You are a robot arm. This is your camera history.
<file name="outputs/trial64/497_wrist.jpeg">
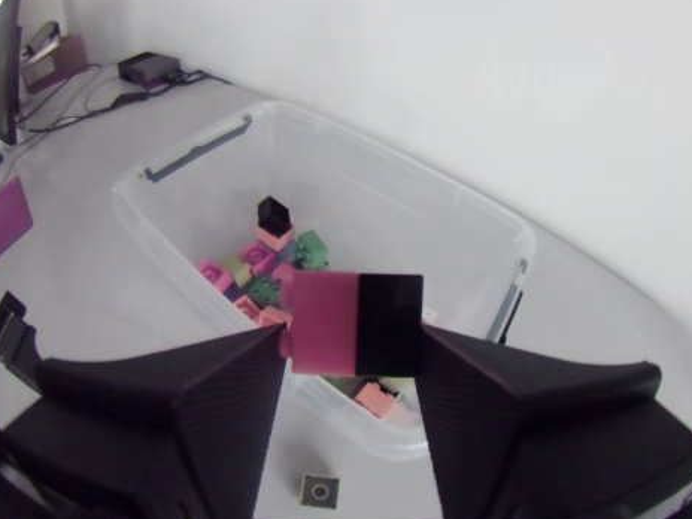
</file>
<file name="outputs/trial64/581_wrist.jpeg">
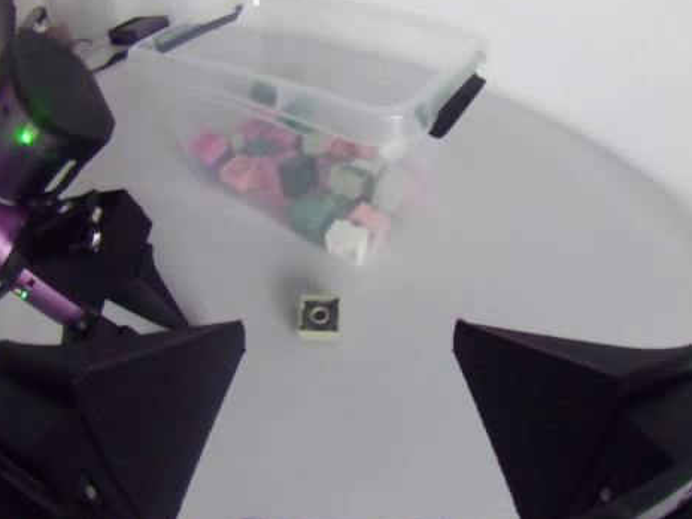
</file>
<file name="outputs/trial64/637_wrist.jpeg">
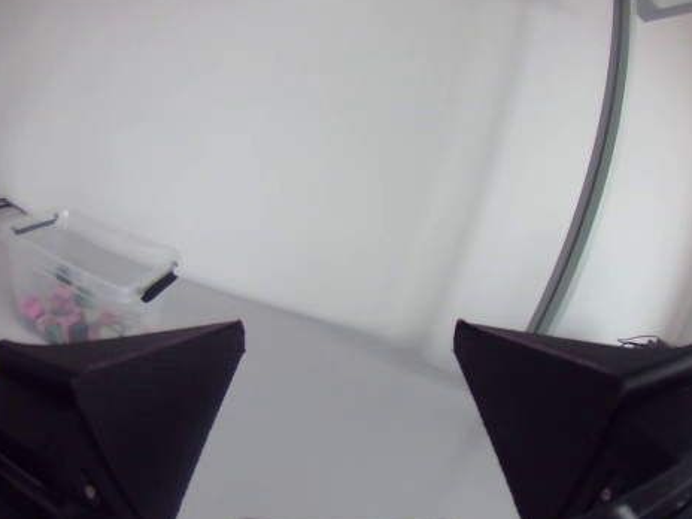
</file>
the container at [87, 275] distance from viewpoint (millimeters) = 325
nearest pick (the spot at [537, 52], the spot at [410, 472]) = spot at [410, 472]
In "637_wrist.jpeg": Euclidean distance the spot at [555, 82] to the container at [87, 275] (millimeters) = 1122
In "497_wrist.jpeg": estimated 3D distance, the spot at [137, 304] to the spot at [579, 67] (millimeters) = 641
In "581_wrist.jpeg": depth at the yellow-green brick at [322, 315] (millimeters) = 262
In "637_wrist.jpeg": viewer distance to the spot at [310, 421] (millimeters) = 498
